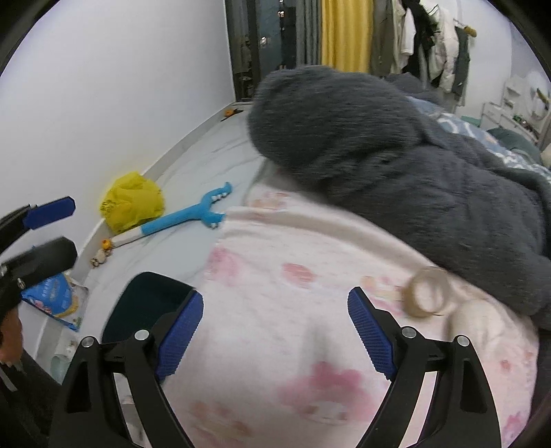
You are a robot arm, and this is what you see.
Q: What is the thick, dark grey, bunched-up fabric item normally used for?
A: Keeping warm
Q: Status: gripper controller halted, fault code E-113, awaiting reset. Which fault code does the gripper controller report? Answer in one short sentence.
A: The gripper controller reports fault code E-113.
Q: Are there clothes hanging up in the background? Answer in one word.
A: Yes
Q: Tell me: pixel x=251, y=191 or the tape roll at pixel x=427, y=293, which is nearer the camera? Format: JSON
A: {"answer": "tape roll at pixel x=427, y=293"}
Q: Judge whether the point at pixel x=275, y=261 lies more than 30 centimetres away from the camera. Format: JSON
A: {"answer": false}
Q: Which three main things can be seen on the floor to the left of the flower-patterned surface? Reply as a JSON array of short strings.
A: ["crumpled yellow bag", "long blue object with a curved end", "round black container"]
